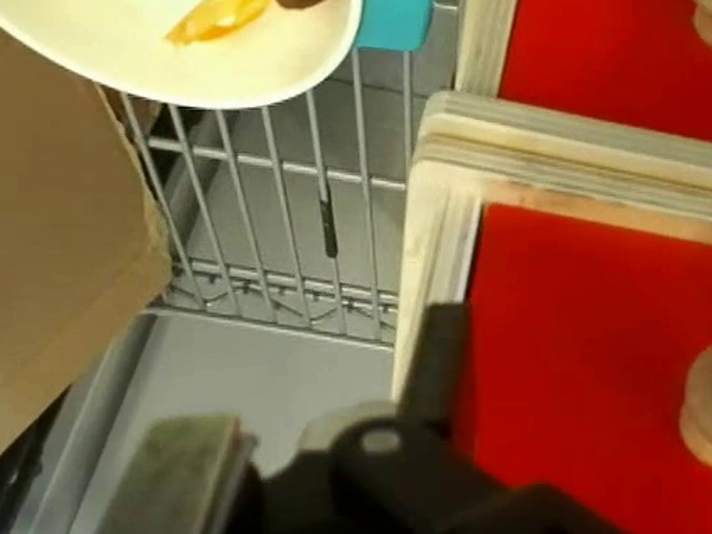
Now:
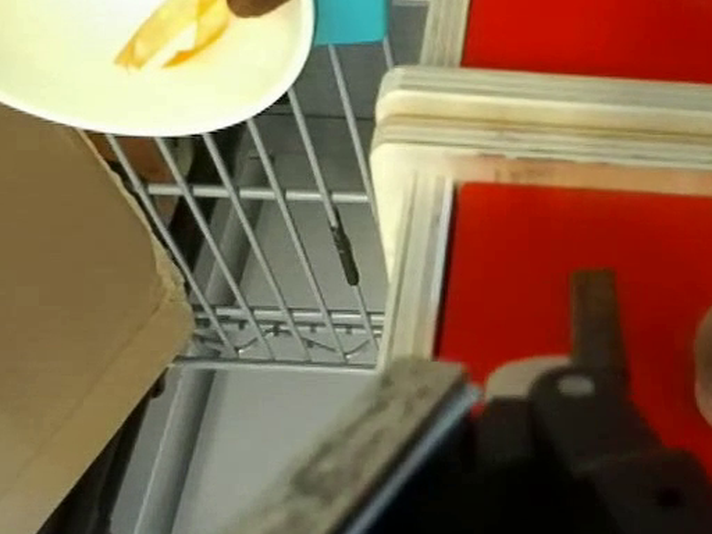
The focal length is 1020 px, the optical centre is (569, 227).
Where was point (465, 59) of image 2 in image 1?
[501, 90]
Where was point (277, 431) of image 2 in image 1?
[214, 379]
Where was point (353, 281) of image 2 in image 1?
[332, 254]
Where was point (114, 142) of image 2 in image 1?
[127, 97]
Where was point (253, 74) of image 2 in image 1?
[288, 62]
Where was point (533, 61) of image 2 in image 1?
[563, 100]
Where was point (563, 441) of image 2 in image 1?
on the gripper
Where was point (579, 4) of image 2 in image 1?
[609, 51]
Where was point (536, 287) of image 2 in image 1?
[547, 308]
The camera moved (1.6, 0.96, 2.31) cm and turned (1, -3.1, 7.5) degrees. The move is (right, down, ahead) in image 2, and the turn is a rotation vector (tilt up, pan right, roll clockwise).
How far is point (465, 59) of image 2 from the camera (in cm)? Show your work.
In image 1: (501, 90)
Lens distortion: small
Corrected for the turn = (501, 90) rotated by (-1, 3.1, -7.5) degrees = (540, 115)
Parallax in x = 540 - 465 = 75 px
Pixels from centre = 540 - 569 = -29 px
Depth = (focal length · move right - pixels from centre · move ahead) / parallax = (1020 · 1.6 - (-29) · 2.31) / 75 = (1632 - (-66.99)) / 75 = 1698.99 / 75 = 22.7 cm
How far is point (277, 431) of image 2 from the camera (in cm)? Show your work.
In image 1: (214, 379)
Lens distortion: small
Corrected for the turn = (214, 379) rotated by (-1, 3.1, -7.5) degrees = (297, 435)
Parallax in x = 297 - 277 = 20 px
Pixels from centre = 297 - 569 = -272 px
Depth = (focal length · move right - pixels from centre · move ahead) / parallax = (1020 · 1.6 - (-272) · 2.31) / 20 = (1632 - (-628.32)) / 20 = 2260.32 / 20 = 113.0 cm
